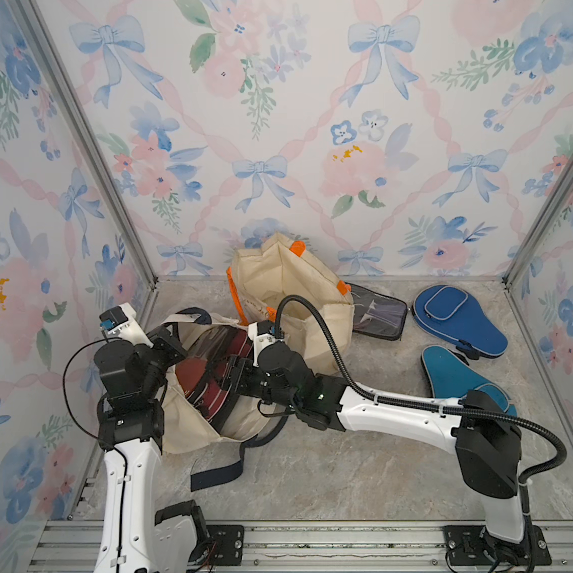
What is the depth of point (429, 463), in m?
0.87
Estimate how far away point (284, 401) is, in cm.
64.0
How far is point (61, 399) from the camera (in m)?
0.55
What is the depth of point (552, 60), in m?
0.79
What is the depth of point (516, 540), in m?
0.62
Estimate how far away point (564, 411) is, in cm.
99.6
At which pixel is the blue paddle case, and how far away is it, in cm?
(451, 312), 108.3 cm
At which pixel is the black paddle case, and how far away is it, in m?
(375, 314), 1.106 m
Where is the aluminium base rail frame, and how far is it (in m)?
(284, 560), 0.752 m
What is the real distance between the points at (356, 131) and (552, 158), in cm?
50.7
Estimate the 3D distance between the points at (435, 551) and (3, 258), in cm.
98.7
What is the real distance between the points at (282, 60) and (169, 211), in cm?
50.5
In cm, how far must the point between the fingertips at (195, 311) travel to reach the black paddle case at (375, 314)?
55.1
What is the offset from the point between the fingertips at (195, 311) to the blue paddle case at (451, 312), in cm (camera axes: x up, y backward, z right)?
0.1, -33.0, 64.0
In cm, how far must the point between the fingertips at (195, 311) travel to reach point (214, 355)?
15.5
